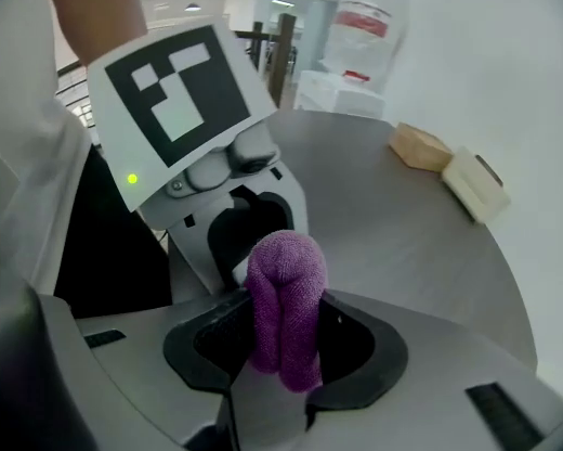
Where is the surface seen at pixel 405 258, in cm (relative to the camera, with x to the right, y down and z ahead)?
(18.8, 5.5, 21.4)

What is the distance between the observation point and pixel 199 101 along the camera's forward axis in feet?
0.226

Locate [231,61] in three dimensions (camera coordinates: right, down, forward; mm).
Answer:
(-30, -94, 65)

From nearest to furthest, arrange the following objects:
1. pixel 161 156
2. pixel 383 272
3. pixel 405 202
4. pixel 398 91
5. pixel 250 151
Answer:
pixel 161 156
pixel 250 151
pixel 383 272
pixel 405 202
pixel 398 91

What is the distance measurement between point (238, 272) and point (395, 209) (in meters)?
0.288

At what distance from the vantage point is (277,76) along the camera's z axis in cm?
144.6

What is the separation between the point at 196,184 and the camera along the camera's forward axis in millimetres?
103

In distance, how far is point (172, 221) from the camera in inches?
4.35

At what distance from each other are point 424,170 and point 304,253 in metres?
0.560

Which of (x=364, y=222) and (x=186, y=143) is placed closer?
(x=186, y=143)

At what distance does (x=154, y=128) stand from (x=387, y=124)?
31.81 inches

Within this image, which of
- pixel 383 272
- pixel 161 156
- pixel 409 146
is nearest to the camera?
pixel 161 156

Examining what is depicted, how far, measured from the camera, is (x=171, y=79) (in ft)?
0.175

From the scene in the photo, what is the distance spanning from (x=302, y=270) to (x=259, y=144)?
3.25 inches

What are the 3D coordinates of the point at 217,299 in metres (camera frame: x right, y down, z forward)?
(-0.029, 0.034, 0.069)

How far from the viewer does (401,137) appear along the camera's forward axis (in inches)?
14.33

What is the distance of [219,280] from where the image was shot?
5.23 inches

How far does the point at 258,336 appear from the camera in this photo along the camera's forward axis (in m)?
0.076

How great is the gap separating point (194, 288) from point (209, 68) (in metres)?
0.183

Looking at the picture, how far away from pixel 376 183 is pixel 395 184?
61mm

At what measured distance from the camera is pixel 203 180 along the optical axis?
10.4cm

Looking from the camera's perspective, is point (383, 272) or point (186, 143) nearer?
point (186, 143)
